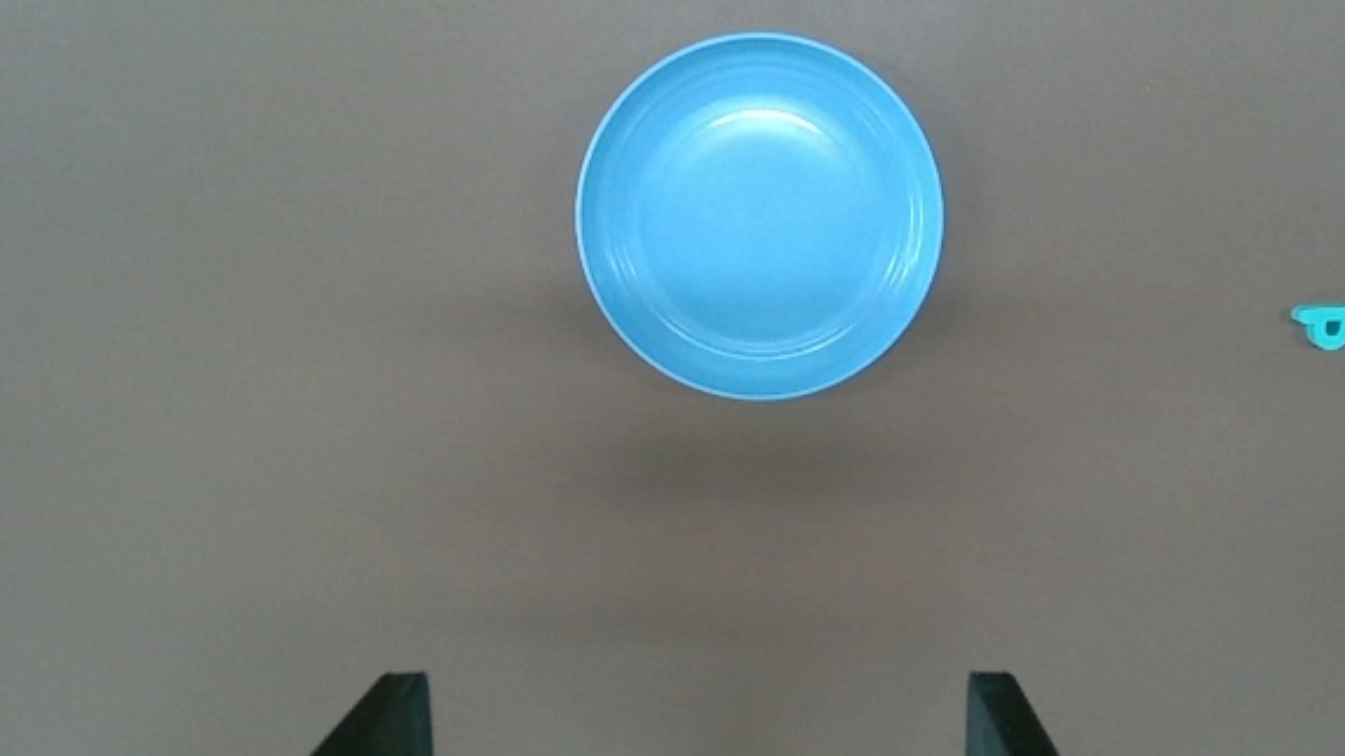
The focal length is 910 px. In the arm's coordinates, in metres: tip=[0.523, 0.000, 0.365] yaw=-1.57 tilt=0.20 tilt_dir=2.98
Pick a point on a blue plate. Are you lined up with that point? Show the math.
Blue plate: at (759, 219)
Where the gripper would land: (761, 273)
Gap right in the image ≈ 0.000 m
Gap up in the image ≈ 0.031 m
Image right, in the arm's axes = (cos(yaw), sin(yaw)) = (cos(-1.57), sin(-1.57)) = (0.001, -1.000)
Image up, in the arm's axes = (-sin(yaw), cos(yaw)) = (1.000, 0.001)
Move = gap right × image right + gap up × image up = 0.000 × (0.001, -1.000) + 0.031 × (1.000, 0.001) = (0.031, 0.000) m
Goal = tip + move = (0.523, 0.000) + (0.031, 0.000) = (0.554, 0.000) m
Length of the move = √(0.031² + 0.000²) = 0.031 m
Lined up (within 0.02 m)? 0.031 ≥ 0.02, so no
